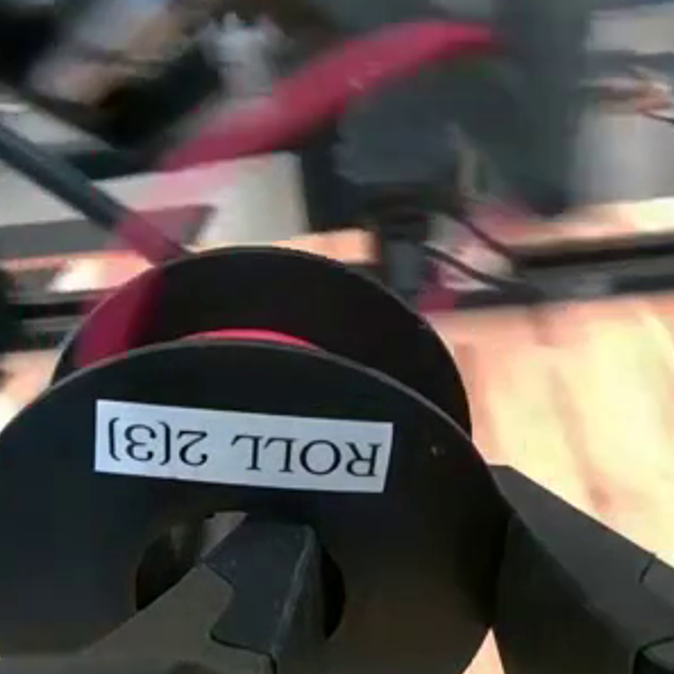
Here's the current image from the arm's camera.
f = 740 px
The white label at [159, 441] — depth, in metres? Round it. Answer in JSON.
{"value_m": 0.09}
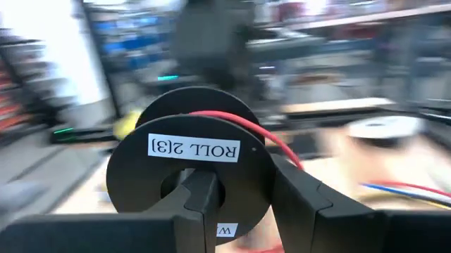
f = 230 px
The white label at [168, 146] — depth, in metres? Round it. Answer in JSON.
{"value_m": 0.09}
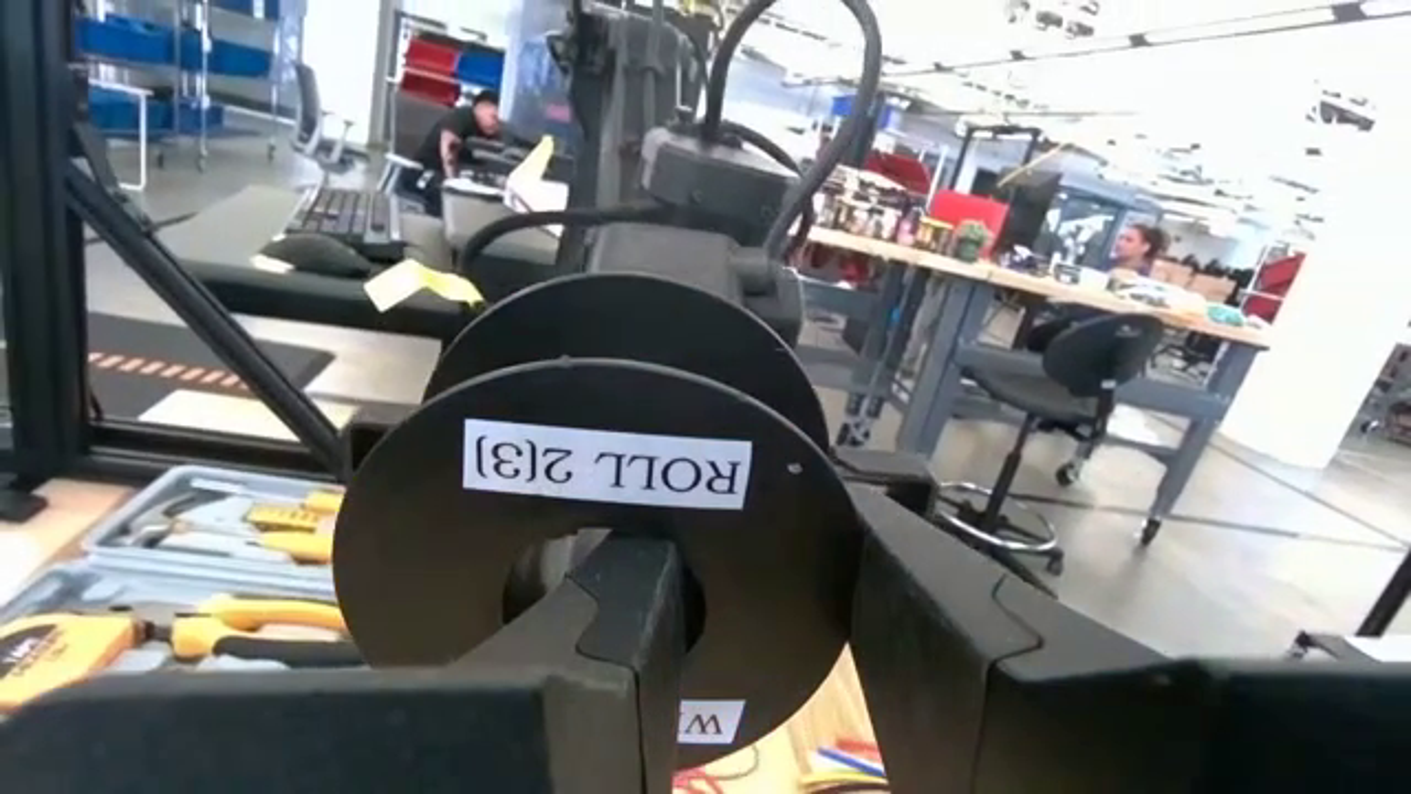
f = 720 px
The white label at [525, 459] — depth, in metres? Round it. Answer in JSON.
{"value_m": 0.09}
